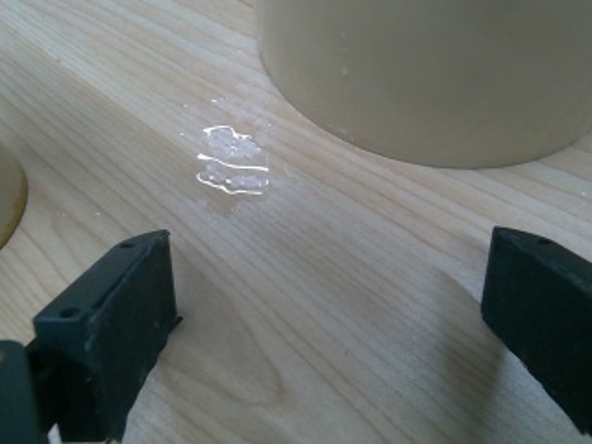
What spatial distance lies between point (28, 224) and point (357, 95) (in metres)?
0.100

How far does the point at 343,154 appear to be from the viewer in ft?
0.414

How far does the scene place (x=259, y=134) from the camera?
13.0 cm

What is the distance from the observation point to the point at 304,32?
106 mm

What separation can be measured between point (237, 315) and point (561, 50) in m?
0.095

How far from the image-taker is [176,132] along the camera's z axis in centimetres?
13.0

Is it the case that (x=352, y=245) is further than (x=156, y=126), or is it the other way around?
(x=156, y=126)

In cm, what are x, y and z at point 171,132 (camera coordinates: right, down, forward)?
(-4.1, -2.9, 13.0)

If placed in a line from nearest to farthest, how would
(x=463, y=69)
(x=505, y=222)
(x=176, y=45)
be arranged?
(x=463, y=69)
(x=505, y=222)
(x=176, y=45)

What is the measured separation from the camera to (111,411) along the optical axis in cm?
6.1

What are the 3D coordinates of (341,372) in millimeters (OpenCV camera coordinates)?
(11, 36, 95)

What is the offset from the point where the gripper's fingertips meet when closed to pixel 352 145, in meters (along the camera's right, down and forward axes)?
(0.009, -0.031, 0.016)

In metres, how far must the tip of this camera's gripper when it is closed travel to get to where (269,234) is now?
0.016

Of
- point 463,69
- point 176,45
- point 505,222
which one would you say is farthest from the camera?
point 176,45

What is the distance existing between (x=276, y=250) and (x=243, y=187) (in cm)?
2.3

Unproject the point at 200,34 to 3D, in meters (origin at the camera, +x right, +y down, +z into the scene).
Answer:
(-0.037, -0.072, 0.154)

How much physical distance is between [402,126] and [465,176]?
0.089ft

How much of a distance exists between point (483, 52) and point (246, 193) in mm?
70

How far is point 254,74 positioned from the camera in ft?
0.471

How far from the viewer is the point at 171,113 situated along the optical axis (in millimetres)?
134

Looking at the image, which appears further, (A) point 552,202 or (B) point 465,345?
(A) point 552,202

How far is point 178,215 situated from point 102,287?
0.053 meters

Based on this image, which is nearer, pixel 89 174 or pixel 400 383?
pixel 400 383

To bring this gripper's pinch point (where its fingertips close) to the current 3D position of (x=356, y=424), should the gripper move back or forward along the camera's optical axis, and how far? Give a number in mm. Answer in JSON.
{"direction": "back", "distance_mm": 23}

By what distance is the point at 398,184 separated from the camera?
121mm

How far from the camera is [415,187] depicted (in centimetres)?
12.0

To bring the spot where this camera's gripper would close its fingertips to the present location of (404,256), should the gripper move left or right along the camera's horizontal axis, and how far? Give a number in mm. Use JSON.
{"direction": "right", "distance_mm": 21}
